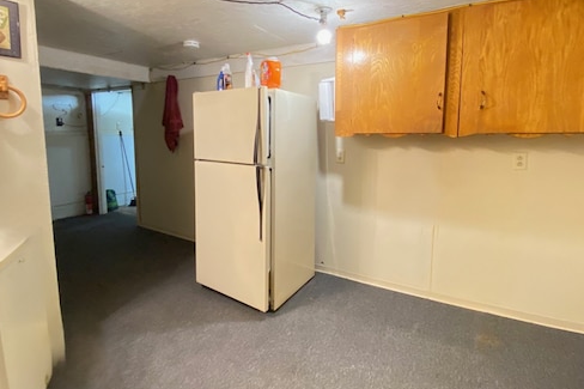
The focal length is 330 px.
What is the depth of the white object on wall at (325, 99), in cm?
259.4
